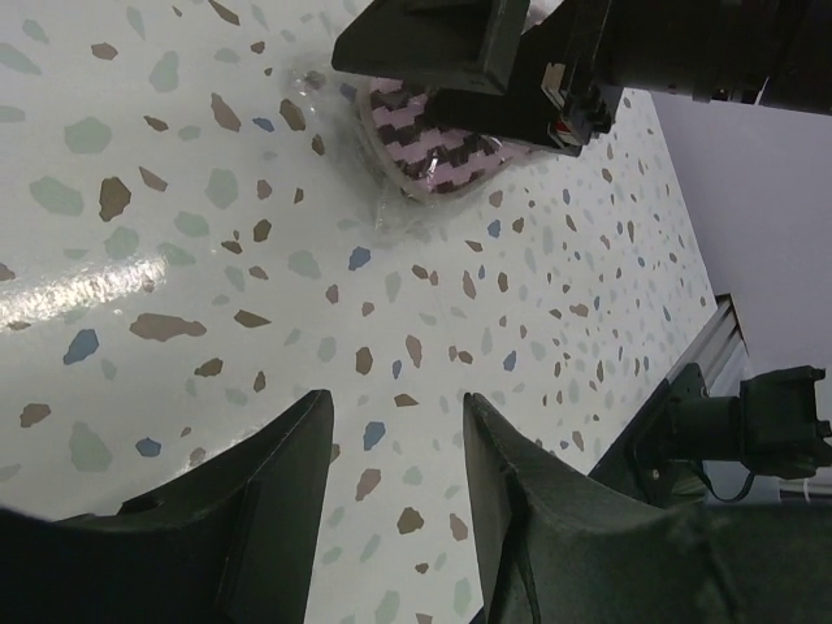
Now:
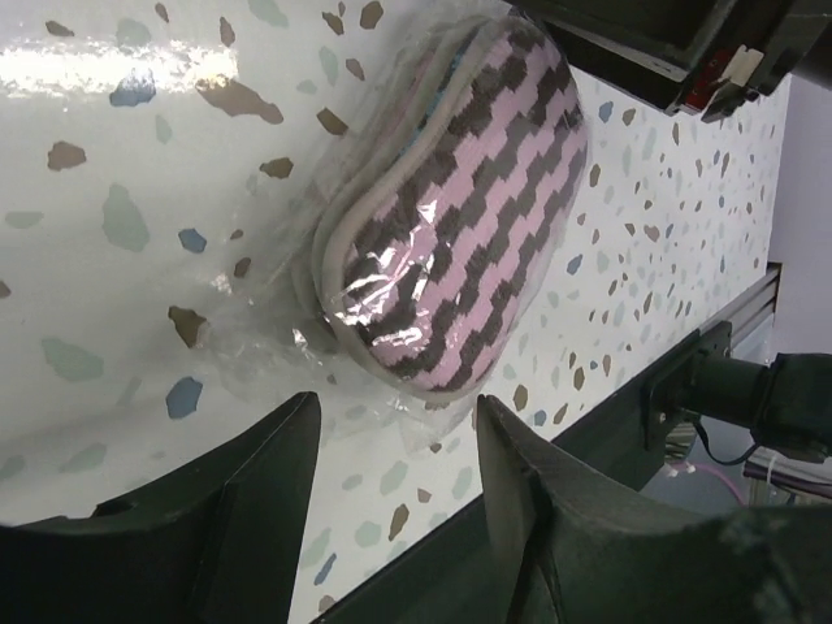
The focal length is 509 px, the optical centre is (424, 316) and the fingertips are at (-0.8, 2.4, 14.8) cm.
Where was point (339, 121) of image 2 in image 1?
[255, 316]
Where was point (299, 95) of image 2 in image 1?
[215, 308]
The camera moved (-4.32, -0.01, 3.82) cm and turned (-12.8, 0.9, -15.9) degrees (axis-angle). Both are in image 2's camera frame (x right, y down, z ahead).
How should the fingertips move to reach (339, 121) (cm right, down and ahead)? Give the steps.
In image 1: (255, 316)
Lens distortion: small
Corrected for the turn = (255, 316) rotated by (12.8, -0.9, 15.9) degrees = (263, 151)
Parallax in x = 263 - 339 = -76 px
Pixels from centre = 263 - 424 = -161 px
Depth = (focal length * move right - pixels from centre * move ahead) / parallax = (509 * (-4.32) - (-161) * 3.82) / (-76) = (-2198.88 - (-615.02)) / (-76) = -1583.86 / (-76) = 20.8 cm
Right of the camera = (x - centre x) * depth / focal length = (339 - 424) * 20.8 / 509 = -3.5 cm
Down from the camera = (y - centre y) * depth / focal length = (121 - 316) * 20.8 / 509 = -8.0 cm
From the fingertips = (right, down, depth) - fingertips = (-3.5, -8.0, 20.8) - (-0.8, 2.4, 14.8) = (-2.7, -10.4, 6.0) cm
Between the fingers? no
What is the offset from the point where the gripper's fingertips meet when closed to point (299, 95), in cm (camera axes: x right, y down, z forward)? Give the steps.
In image 1: (215, 308)
Lens distortion: small
Corrected for the turn = (215, 308) rotated by (12.8, -0.9, 15.9) degrees = (224, 131)
Parallax in x = 224 - 299 = -75 px
Pixels from centre = 224 - 424 = -200 px
Depth = (focal length * move right - pixels from centre * move ahead) / parallax = (509 * (-4.32) - (-200) * 3.82) / (-75) = (-2198.88 - (-764)) / (-75) = -1434.88 / (-75) = 19.1 cm
Right of the camera = (x - centre x) * depth / focal length = (299 - 424) * 19.1 / 509 = -4.7 cm
Down from the camera = (y - centre y) * depth / focal length = (95 - 316) * 19.1 / 509 = -8.3 cm
From the fingertips = (right, down, depth) - fingertips = (-4.7, -8.3, 19.1) - (-0.8, 2.4, 14.8) = (-3.9, -10.7, 4.3) cm
Between the fingers? no
